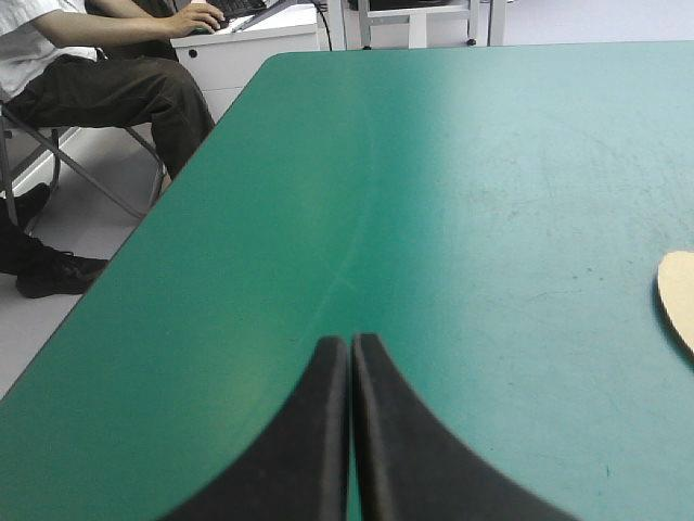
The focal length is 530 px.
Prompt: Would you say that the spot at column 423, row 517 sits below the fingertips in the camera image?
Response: yes

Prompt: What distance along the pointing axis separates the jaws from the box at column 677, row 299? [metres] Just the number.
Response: 0.206

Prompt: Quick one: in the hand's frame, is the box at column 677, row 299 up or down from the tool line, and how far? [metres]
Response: down 0.089

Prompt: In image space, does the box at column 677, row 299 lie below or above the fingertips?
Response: above

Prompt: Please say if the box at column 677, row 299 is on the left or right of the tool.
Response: right

